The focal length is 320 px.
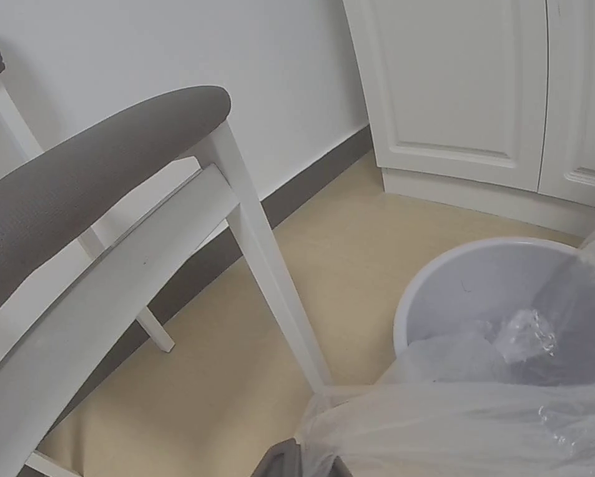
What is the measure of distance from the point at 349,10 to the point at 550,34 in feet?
1.308

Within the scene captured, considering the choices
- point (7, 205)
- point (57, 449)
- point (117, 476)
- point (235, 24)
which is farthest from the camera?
point (235, 24)

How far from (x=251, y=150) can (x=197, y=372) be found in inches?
21.07

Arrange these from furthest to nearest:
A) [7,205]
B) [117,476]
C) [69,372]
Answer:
[117,476]
[69,372]
[7,205]

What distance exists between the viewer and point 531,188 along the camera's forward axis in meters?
0.582

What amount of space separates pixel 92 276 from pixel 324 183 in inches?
35.65

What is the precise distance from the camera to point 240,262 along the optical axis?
822 millimetres

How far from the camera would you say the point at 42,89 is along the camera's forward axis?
0.450m

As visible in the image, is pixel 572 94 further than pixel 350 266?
No

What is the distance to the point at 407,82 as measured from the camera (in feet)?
2.129

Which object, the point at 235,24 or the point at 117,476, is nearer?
the point at 117,476

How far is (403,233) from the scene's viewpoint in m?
0.732

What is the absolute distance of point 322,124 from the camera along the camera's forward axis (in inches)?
38.00

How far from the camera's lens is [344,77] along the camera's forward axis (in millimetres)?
991

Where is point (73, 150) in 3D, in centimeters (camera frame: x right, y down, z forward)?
(-11.4, -4.8, 14.6)

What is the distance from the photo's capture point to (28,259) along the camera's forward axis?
0.358 ft

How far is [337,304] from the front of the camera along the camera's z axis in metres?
0.615

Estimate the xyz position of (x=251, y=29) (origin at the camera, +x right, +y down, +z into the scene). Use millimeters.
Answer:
(-110, -509, 720)

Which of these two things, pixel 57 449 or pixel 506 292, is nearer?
pixel 506 292

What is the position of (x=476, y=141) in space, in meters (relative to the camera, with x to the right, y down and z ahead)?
(0.370, -0.210, 0.620)

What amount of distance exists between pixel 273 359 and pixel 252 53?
2.281ft

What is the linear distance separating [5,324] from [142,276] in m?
0.540

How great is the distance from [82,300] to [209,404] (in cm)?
43.7
